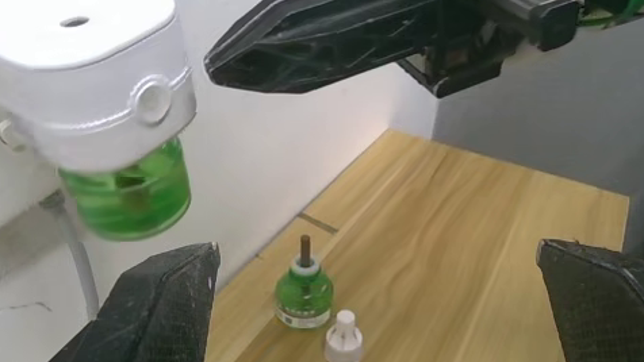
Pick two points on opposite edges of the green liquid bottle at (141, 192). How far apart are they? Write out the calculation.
True size: about 4.0 cm
Opposite edges: (79, 211), (187, 180)
Apparent size = sqrt((187 - 79)^2 + (211 - 180)^2) = 112 px
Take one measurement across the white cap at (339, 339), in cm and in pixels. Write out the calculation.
True size: about 2.5 cm
Opposite edges: (326, 339), (361, 339)
Apparent size = 361 - 326 = 35 px
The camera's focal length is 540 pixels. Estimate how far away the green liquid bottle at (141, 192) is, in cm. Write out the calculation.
Depth = focal length * true size / apparent size = 540 * 4.0 / 112 = 19.3 cm
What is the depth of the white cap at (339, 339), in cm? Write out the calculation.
Depth = focal length * true size / apparent size = 540 * 2.5 / 35 = 38.6 cm
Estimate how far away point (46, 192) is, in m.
0.224
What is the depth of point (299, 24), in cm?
15.7
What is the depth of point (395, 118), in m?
0.703
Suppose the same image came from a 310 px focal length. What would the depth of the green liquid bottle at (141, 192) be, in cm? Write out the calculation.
Depth = focal length * true size / apparent size = 310 * 4.0 / 112 = 11.1 cm
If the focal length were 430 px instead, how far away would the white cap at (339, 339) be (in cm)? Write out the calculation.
Depth = focal length * true size / apparent size = 430 * 2.5 / 35 = 30.7 cm
